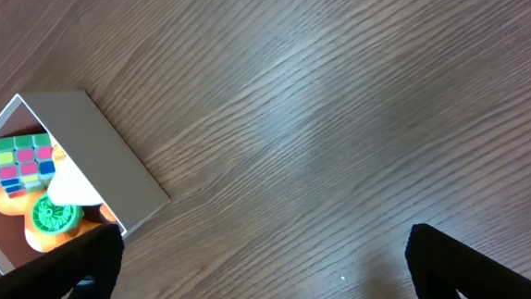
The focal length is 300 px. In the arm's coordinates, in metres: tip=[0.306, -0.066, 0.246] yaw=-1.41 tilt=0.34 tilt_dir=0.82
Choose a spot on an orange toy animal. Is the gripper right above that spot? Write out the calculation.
Orange toy animal: at (17, 205)
Going straight down, the gripper lands at: (309, 126)
Error right in the image ≈ -0.364 m
Error up in the image ≈ -0.106 m
Image right, in the arm's axes = (cos(yaw), sin(yaw)) = (cos(-1.41), sin(-1.41)) = (0.160, -0.987)
Image up, in the arm's axes = (-sin(yaw), cos(yaw)) = (0.987, 0.160)
Move = error right · image right + error up · image up = -0.364 · (0.160, -0.987) + (-0.106) · (0.987, 0.160) = (-0.163, 0.342) m
Goal = tip + move = (0.306, -0.066) + (-0.163, 0.342) = (0.143, 0.276) m
Length of the move = √((-0.163)² + 0.342²) = 0.379 m
Lined up (within 0.02 m)? 0.379 ≥ 0.02, so no
